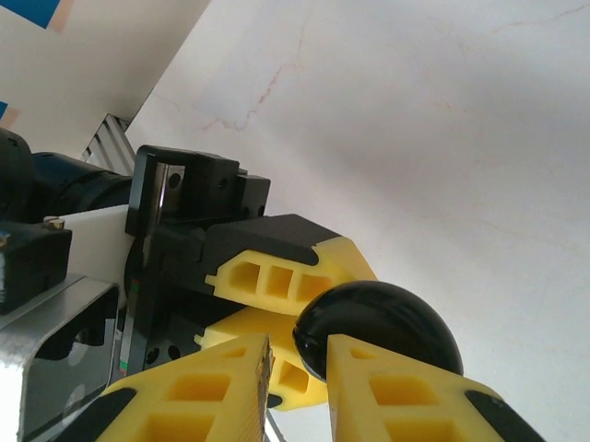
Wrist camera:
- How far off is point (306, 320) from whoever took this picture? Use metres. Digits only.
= 0.105
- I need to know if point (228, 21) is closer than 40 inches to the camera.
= Yes
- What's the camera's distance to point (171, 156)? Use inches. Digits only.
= 5.2
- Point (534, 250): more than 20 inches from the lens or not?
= No
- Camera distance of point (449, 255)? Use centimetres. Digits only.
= 27.0
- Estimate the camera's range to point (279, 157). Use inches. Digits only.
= 14.9
